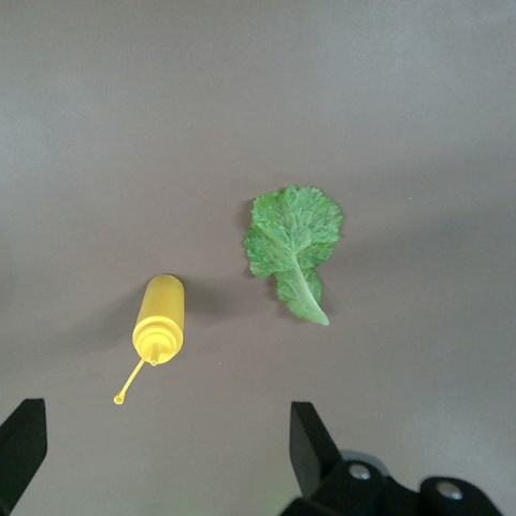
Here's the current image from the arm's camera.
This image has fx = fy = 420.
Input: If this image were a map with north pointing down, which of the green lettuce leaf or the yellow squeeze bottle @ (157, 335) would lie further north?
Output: the yellow squeeze bottle
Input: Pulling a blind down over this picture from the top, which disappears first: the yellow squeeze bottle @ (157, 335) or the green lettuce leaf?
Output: the green lettuce leaf
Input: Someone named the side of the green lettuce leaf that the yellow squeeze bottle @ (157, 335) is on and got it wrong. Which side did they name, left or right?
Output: right
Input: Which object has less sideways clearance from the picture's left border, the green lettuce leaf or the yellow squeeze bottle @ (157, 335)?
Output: the yellow squeeze bottle
